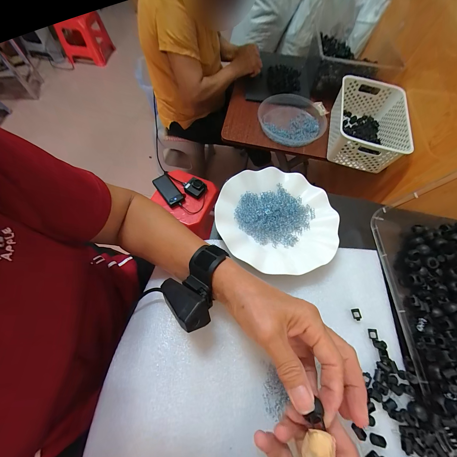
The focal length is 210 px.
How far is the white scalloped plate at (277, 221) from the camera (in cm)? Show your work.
Opposite edges: (214, 220), (339, 220)
Real size ~ 19.4 cm
Size in pixels = 339 - 214 = 125 px
Depth = focal length * real size / size in pixels = 210 * 19.4 / 125 = 32.6 cm
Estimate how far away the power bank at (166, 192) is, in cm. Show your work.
Opposite edges: (157, 177), (178, 204)
Real size ~ 14.7 cm
Size in pixels = sqrt((178 - 157)**2 + (204 - 177)**2) = 34 px
Depth = focal length * real size / size in pixels = 210 * 14.7 / 34 = 90.8 cm
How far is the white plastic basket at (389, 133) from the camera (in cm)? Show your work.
Opposite edges: (370, 79), (370, 172)
Real size ~ 30.1 cm
Size in pixels = 172 - 79 = 93 px
Depth = focal length * real size / size in pixels = 210 * 30.1 / 93 = 68.0 cm
